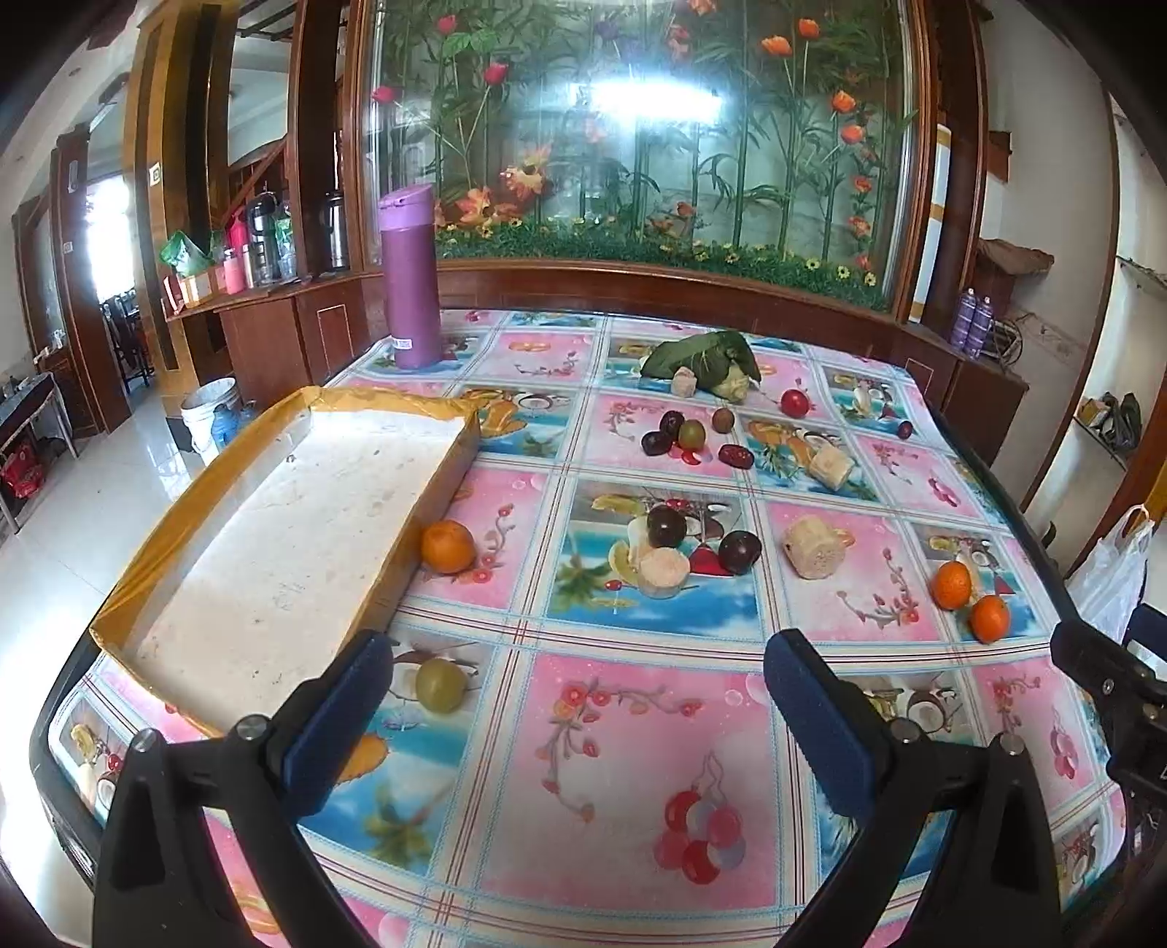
What's the camera depth reading for the shallow yellow-edged tray at (289, 548)? (in m) A rough figure will do. Digits only.
0.27

To pick up the orange at (447, 545), how wide is it across? (in m) A rough figure will do. Digits only.
0.03

Can you tell how far the green fruit at (439, 682) is from the camera? (in m) A rough figure will do. Digits only.
0.19

